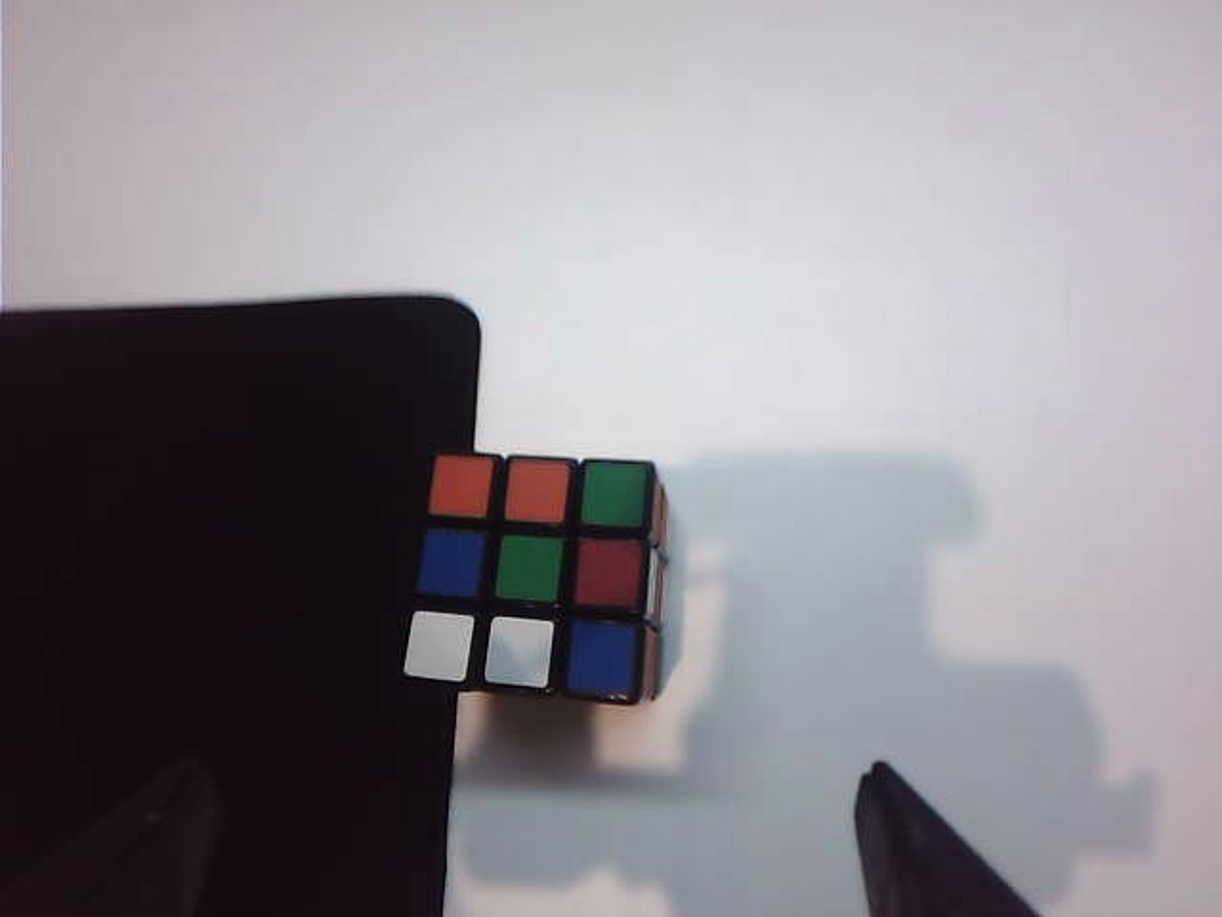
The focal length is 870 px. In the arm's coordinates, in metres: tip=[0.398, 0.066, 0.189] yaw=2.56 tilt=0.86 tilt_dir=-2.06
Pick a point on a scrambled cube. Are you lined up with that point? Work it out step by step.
Scrambled cube: pixel (541, 574)
Going straight down, the gripper lands at: (650, 754)
Offset right in the picture ~ -0.021 m
Offset up in the picture ~ 0.041 m
Picture right, in the arm's axes = (cos(yaw), sin(yaw)) = (cos(2.56), sin(2.56)) = (-0.836, 0.549)
Picture up, in the arm's axes = (-sin(yaw), cos(yaw)) = (-0.549, -0.836)
Move = offset right * picture right + offset up * picture up = -0.021 * (-0.836, 0.549) + 0.041 * (-0.549, -0.836) = (-0.005, -0.046) m
Goal = tip + move = (0.398, 0.066) + (-0.005, -0.046) = (0.393, 0.020) m
Distance to move = sqrt((-0.005)**2 + (-0.046)**2) = 0.046 m
Lined up (within 0.02 m)? 0.046 >= 0.02, so no
